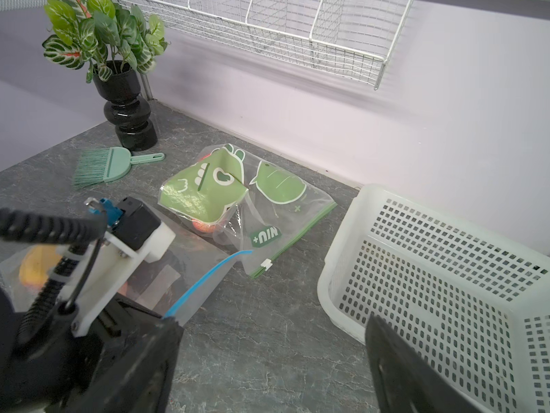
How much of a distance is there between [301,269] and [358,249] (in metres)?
0.125

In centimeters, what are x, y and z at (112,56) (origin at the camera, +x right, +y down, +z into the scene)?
(-33.2, -28.5, 45.7)

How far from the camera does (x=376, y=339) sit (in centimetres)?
8.9

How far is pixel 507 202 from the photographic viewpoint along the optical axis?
0.455 metres

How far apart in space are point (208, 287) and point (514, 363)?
489mm

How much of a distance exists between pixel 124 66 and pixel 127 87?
38 mm

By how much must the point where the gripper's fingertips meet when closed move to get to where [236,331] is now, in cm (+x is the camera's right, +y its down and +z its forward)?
(-5.8, 13.1, 26.2)

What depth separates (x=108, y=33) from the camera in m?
0.419

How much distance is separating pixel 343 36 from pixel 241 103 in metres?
0.309

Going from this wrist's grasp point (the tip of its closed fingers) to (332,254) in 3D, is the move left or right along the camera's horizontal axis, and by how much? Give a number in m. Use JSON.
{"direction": "right", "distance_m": 0.085}

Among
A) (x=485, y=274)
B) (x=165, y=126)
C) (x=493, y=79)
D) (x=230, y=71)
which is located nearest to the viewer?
(x=493, y=79)

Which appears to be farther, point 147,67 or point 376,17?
point 147,67

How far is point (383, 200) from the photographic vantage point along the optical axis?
1.450 feet

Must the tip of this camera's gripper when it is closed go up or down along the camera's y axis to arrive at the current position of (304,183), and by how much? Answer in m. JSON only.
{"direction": "up", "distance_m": 0.092}

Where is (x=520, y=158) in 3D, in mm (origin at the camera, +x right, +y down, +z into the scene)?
(426, -78, 407)

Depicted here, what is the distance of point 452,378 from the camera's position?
34.7 centimetres

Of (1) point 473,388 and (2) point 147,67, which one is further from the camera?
(2) point 147,67

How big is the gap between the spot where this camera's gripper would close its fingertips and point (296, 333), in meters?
0.303

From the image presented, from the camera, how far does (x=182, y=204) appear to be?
41.5 centimetres

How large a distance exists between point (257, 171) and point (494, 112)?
1.364ft

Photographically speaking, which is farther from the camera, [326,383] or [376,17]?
[376,17]

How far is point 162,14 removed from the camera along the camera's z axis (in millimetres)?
433

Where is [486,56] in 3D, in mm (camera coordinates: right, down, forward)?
(331, -219, 362)

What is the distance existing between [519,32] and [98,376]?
609 mm

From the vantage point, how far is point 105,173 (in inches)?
21.06

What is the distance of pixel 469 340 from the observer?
38.2 cm

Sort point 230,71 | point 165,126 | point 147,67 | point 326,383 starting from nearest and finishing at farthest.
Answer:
1. point 326,383
2. point 147,67
3. point 230,71
4. point 165,126
